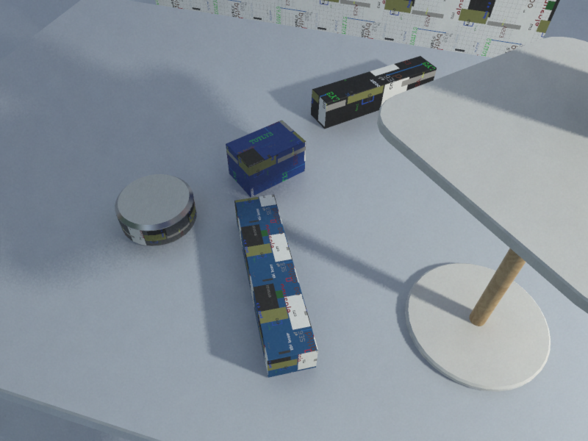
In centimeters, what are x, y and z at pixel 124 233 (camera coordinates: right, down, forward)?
(-18.7, 1.4, 52.0)

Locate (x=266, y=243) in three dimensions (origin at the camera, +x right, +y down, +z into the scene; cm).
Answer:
(-2.8, 2.3, 47.8)

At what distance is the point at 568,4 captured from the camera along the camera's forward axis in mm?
2469

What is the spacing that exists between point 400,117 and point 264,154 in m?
0.267

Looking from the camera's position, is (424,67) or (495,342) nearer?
(495,342)

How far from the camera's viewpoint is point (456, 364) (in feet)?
1.402

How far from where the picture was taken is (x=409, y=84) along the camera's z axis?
68.2cm

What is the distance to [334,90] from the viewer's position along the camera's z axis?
0.645 meters

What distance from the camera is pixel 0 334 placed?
0.446 metres

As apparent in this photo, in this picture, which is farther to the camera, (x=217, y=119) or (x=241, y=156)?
(x=217, y=119)

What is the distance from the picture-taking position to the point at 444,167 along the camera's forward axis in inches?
10.60

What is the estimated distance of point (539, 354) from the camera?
1.427 ft

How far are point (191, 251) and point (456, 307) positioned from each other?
0.283 meters

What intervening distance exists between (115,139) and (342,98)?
0.310m

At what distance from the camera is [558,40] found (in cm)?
36.8

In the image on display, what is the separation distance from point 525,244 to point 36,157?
1.940 ft

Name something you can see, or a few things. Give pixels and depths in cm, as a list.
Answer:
- can (156, 209): 50.7 cm

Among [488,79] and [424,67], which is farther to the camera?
[424,67]
